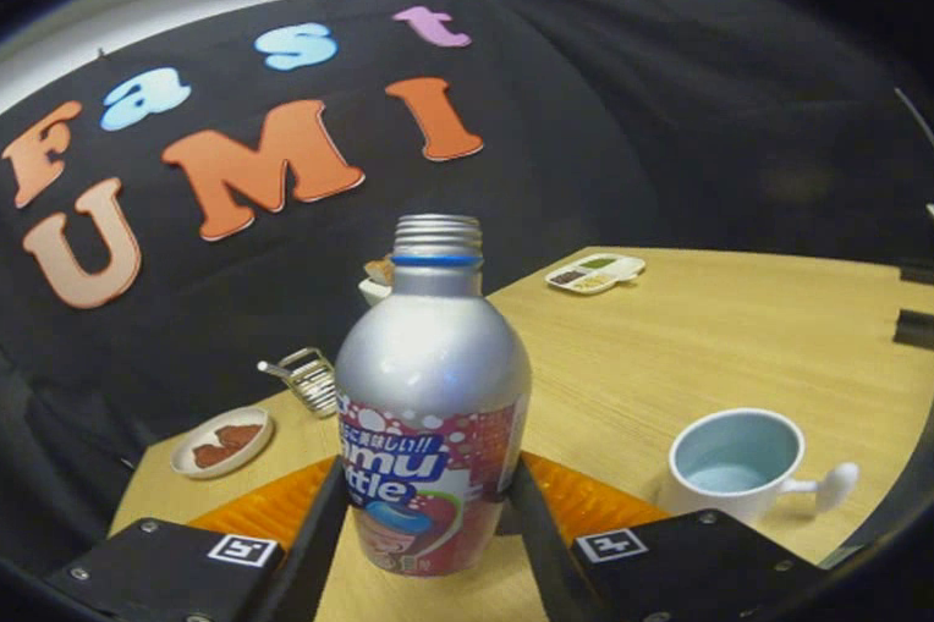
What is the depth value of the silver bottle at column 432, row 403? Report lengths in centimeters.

The depth is 10.3cm.

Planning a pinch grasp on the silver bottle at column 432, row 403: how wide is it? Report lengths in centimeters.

I'd say 5.6cm.

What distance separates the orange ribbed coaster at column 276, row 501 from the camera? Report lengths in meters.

That's 0.104m.

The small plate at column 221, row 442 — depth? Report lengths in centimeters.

Its depth is about 56.5cm.

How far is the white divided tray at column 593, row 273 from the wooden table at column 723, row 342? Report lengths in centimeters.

I get 29.1cm.

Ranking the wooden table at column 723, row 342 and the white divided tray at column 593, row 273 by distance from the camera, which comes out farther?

Looks like the white divided tray.

